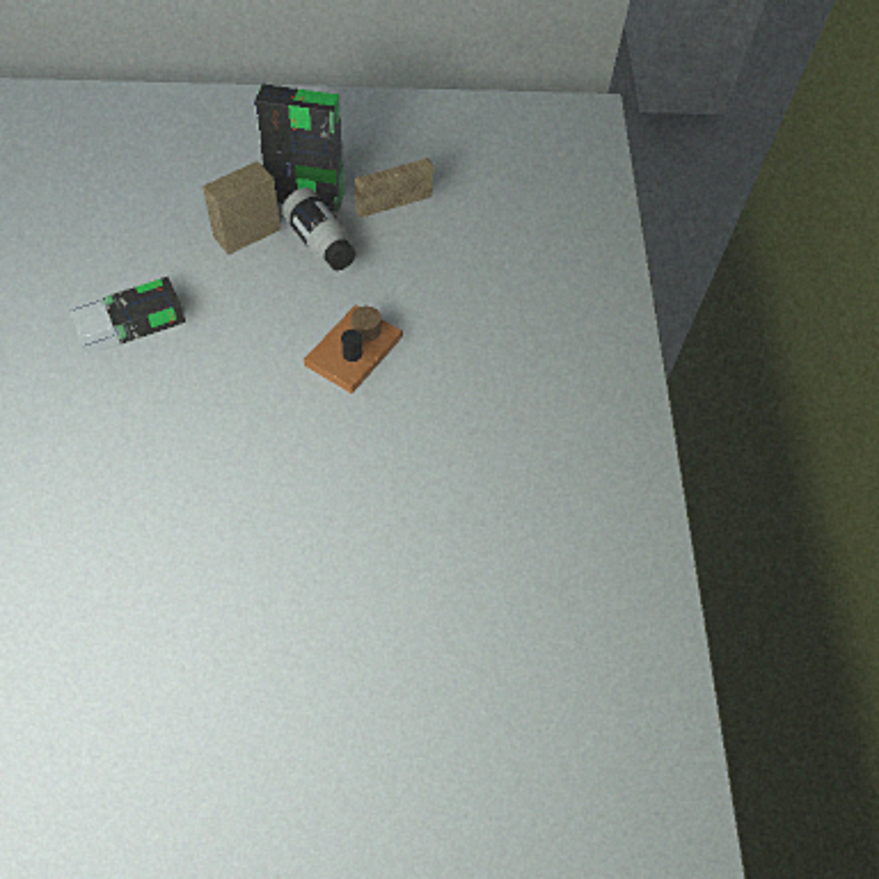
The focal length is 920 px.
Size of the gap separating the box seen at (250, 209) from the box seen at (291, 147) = 1.8cm
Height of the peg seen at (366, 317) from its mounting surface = 1.9cm
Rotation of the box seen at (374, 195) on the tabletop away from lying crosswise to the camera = 24 deg
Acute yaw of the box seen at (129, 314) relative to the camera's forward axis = 59 deg
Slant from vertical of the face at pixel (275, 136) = 0 deg
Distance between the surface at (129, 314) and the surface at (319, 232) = 20.4cm
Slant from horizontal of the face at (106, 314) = 1 deg
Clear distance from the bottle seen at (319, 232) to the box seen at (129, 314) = 14.0cm
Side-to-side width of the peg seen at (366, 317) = 2.8cm
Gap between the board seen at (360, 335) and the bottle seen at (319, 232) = 5.0cm
